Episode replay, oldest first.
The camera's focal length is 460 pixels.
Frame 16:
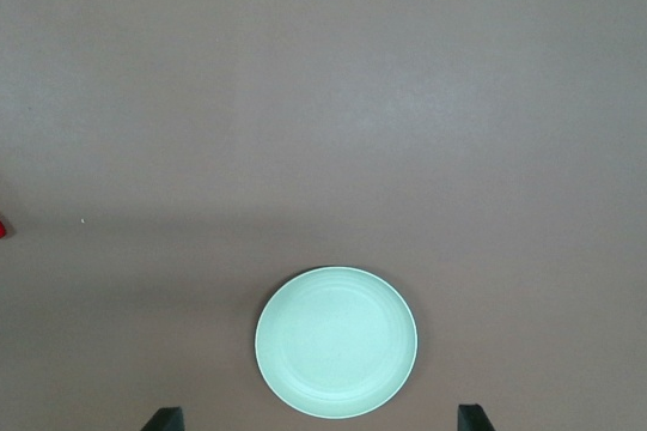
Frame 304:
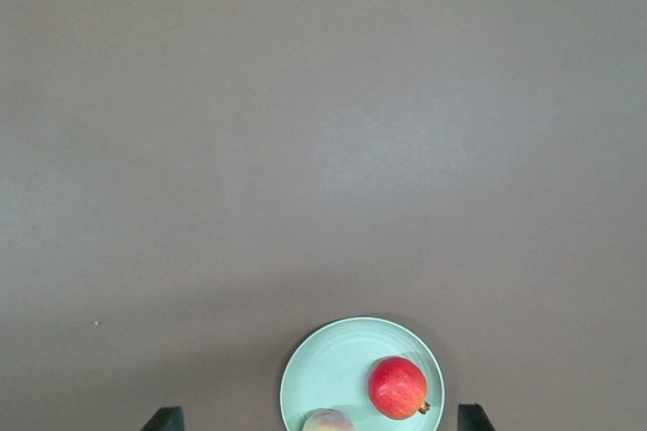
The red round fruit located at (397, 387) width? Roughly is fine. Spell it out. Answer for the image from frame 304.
Eight centimetres.
